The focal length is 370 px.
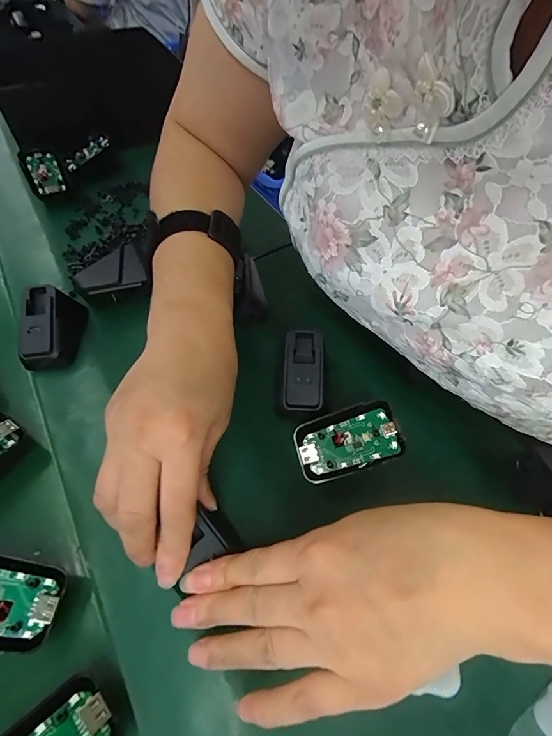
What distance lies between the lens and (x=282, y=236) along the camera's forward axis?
435 millimetres

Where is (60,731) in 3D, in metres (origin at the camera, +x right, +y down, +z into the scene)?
(-0.105, 0.177, 0.181)

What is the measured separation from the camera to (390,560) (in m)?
0.156

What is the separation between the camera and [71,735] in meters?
0.181

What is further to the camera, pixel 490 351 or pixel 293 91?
pixel 293 91

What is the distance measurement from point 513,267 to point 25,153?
52.1cm

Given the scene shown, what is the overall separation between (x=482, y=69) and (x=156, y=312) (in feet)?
0.641

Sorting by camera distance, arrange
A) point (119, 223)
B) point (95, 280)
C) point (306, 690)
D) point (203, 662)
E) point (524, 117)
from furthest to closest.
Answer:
point (119, 223), point (95, 280), point (203, 662), point (306, 690), point (524, 117)

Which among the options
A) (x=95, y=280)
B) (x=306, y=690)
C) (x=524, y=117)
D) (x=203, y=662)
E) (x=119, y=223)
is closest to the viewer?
(x=524, y=117)

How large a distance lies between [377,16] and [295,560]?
241 mm

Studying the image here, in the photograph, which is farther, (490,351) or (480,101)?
(490,351)

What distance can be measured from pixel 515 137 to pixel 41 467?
1.146 ft

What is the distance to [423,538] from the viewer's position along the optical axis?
0.524 feet

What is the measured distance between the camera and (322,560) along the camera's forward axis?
163 mm

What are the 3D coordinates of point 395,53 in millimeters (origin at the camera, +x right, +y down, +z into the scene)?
(51, -134, 159)

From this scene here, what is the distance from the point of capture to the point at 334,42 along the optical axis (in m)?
0.183

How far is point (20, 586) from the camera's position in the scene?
0.213 m

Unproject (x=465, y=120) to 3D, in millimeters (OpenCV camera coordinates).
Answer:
(74, -96, 145)

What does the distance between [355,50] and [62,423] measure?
30.2 centimetres

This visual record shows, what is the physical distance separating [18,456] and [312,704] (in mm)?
244

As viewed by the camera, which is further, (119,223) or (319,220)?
(119,223)

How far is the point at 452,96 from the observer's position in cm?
14.4

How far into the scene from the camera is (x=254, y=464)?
27.8cm
